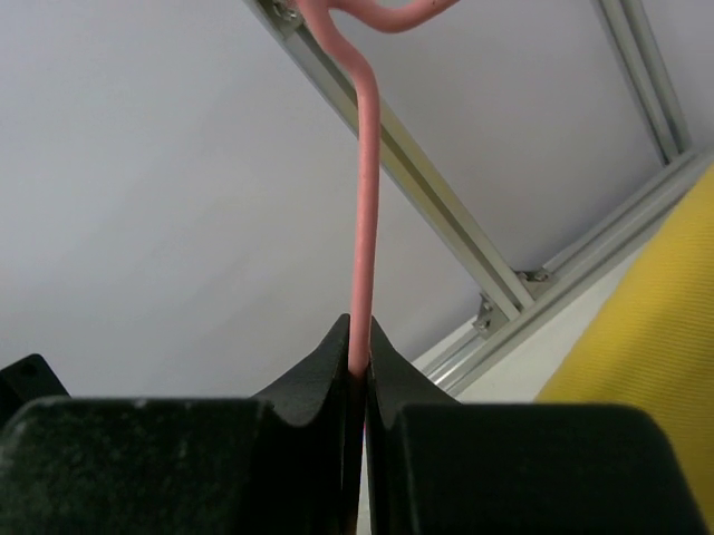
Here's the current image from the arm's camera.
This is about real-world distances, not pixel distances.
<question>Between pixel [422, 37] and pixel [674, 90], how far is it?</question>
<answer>~32.7 cm</answer>
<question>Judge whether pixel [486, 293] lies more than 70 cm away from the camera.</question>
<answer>no</answer>
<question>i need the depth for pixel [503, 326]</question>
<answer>~55.8 cm</answer>
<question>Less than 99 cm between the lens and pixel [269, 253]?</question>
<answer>yes</answer>
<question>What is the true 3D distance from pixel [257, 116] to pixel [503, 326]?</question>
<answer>~39.1 cm</answer>
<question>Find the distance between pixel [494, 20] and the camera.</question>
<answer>~47.6 cm</answer>
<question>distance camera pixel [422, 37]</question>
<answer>~46.8 cm</answer>
